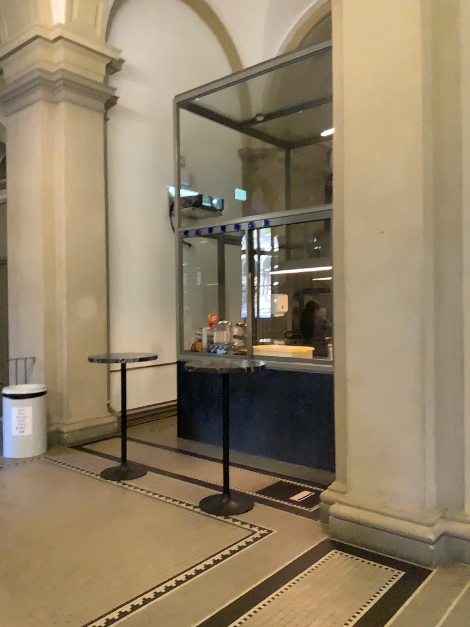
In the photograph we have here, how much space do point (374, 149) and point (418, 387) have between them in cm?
156

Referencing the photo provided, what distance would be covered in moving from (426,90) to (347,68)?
22.8 inches

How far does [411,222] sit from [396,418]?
4.09 feet

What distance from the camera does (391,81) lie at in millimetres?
3340

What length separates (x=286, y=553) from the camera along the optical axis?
10.7 ft

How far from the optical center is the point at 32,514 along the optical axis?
3918mm

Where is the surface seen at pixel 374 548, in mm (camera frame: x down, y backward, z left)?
(1538, -3316, -894)

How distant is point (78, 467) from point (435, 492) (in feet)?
10.7

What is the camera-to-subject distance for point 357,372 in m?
3.49

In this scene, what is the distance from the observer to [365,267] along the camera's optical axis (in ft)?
11.4

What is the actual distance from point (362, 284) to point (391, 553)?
1703 mm

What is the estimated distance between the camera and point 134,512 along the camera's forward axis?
3.96 meters

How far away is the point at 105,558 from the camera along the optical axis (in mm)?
3230

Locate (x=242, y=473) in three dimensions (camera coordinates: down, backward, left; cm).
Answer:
(154, -484, -8)

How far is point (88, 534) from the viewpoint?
3580 mm

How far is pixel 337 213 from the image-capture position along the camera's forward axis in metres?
3.66

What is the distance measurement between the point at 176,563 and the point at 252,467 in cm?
190

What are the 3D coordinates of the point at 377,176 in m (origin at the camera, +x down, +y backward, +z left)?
(-0.85, -3.41, -0.93)

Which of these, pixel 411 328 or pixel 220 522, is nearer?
pixel 411 328

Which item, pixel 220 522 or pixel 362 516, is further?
pixel 220 522
